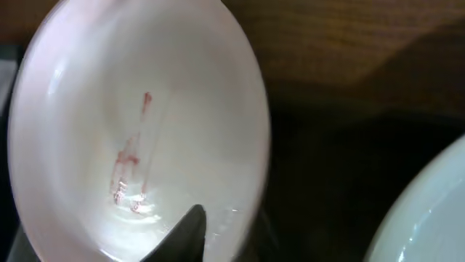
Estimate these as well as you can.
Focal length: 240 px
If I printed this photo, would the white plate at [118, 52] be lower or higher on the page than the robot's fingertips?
higher
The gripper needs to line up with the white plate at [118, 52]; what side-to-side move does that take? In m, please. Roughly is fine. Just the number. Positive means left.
0.07
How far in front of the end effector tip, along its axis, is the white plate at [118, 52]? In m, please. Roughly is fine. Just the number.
0.09
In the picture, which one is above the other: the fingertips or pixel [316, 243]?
the fingertips
